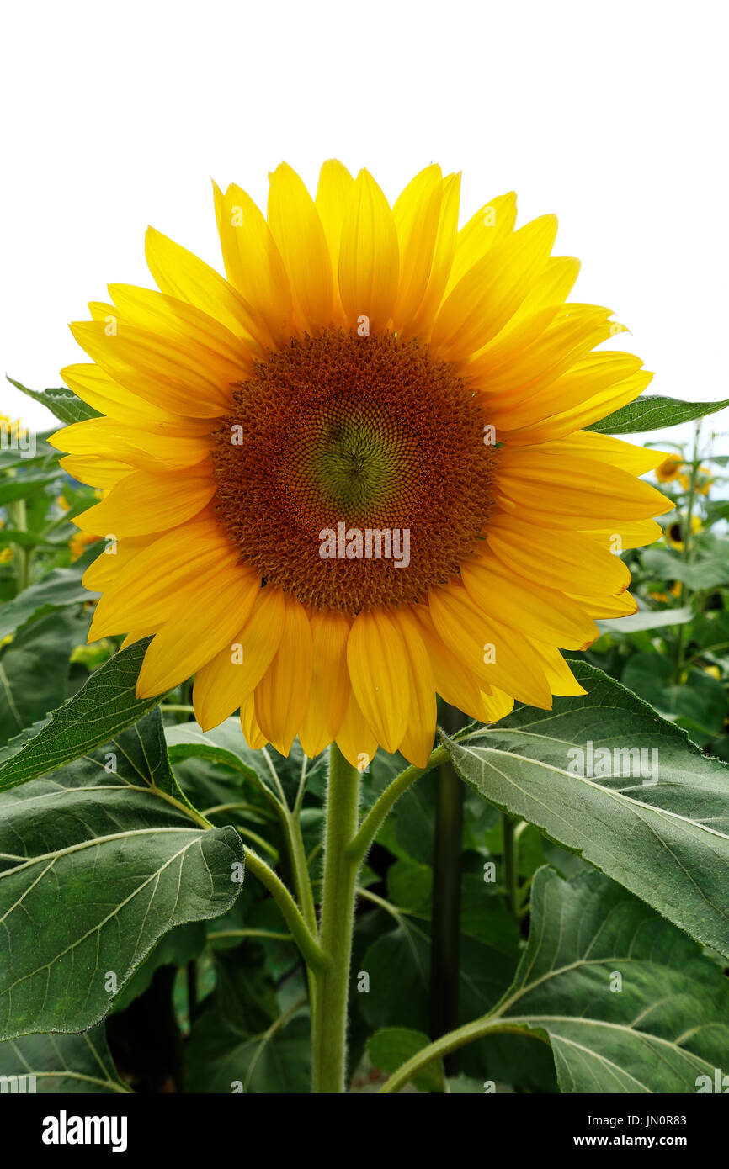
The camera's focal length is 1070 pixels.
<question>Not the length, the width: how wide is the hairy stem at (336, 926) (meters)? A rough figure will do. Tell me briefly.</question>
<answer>Approximately 0.01 m.</answer>
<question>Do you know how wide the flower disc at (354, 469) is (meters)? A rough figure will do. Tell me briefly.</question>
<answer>Probably around 0.10 m.</answer>
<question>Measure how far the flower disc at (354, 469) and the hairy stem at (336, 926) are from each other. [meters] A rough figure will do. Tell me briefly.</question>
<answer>Just about 0.17 m.</answer>
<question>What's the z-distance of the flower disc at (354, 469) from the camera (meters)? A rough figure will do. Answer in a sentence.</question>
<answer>It's 0.40 m away.</answer>
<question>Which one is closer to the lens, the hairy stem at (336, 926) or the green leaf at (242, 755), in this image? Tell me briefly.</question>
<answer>Closer: the hairy stem</answer>
